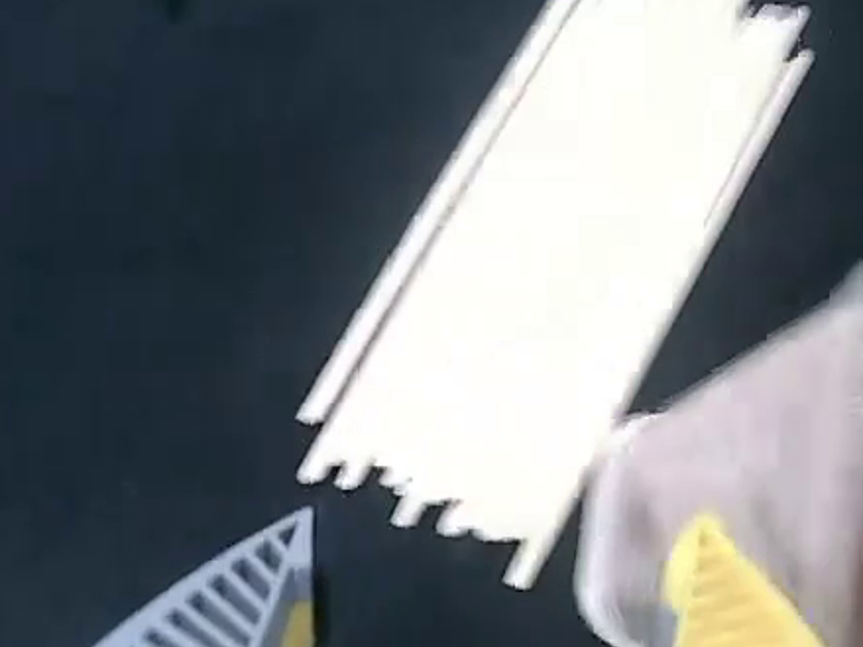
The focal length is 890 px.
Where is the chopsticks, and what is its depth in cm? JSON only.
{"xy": [557, 266], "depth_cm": 28.9}
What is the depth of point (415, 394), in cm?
28.4
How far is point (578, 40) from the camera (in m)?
0.301
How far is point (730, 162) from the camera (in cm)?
29.2
